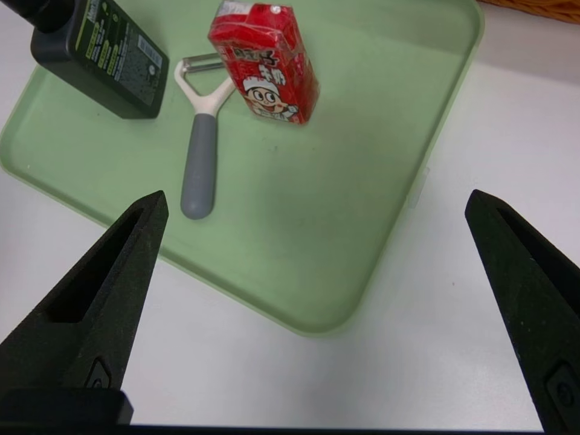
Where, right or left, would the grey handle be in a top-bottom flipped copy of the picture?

left

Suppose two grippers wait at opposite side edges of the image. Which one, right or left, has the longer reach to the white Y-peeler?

right

